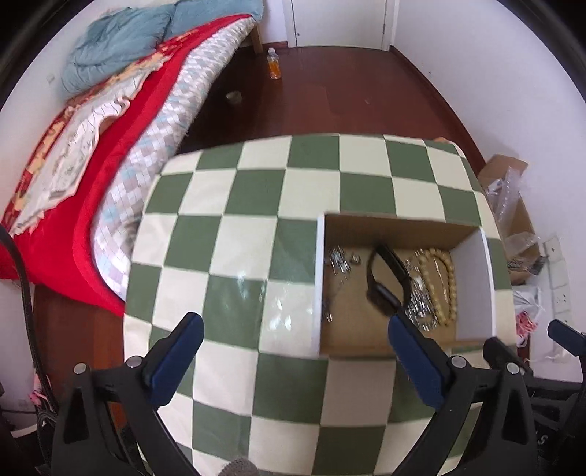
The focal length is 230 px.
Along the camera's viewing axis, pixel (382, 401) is 8 inches out.
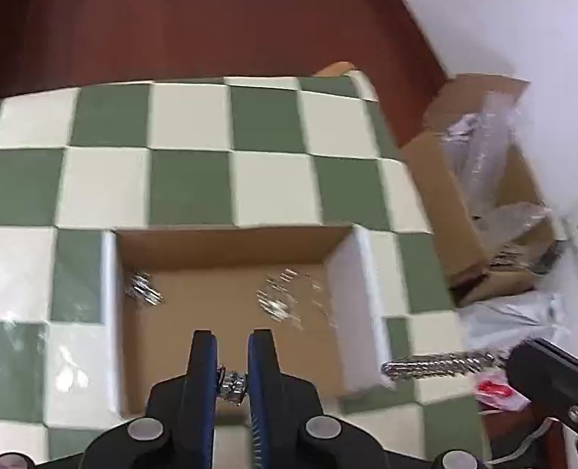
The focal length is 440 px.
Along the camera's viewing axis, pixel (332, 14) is 49 inches out.
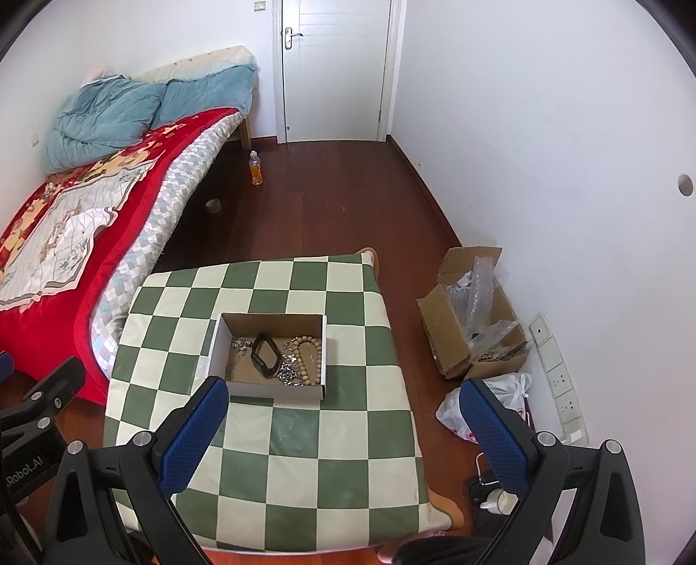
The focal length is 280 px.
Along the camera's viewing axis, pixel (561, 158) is 23 inches out.
